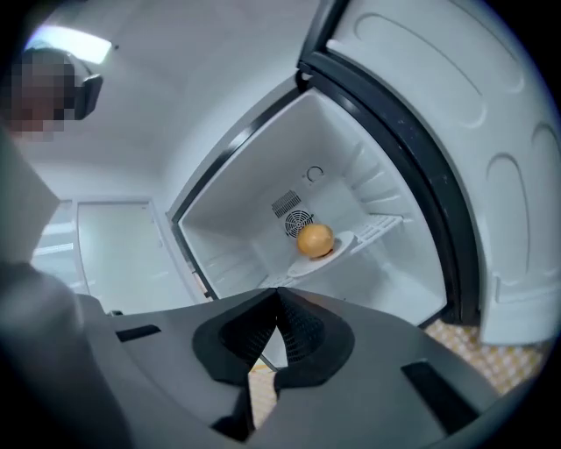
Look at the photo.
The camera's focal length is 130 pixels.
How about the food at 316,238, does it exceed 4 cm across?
yep

